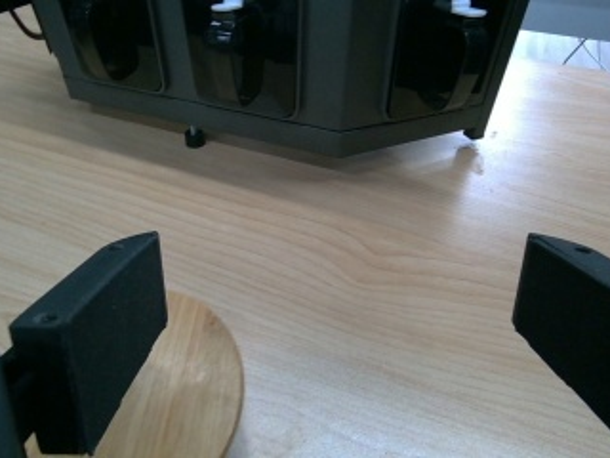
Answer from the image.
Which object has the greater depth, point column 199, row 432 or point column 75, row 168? point column 75, row 168
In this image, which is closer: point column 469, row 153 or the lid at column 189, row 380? lid at column 189, row 380
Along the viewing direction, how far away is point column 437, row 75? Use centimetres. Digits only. 26.7
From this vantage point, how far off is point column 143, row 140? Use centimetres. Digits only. 34.8
